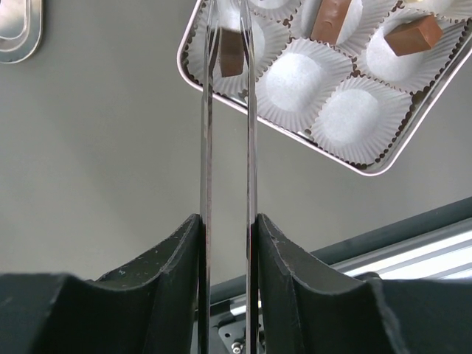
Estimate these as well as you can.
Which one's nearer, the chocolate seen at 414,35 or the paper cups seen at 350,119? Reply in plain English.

Between the paper cups seen at 350,119 and the chocolate seen at 414,35, the nearer to the camera turns out to be the chocolate.

